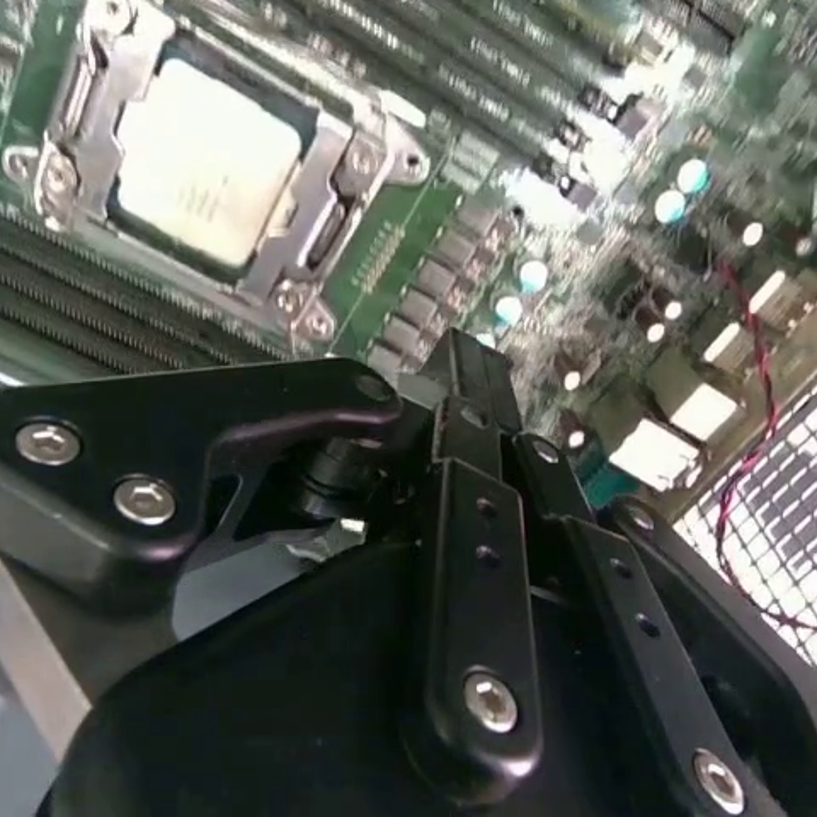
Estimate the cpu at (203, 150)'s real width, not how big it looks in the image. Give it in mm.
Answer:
45
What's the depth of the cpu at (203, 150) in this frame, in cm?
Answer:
17.9
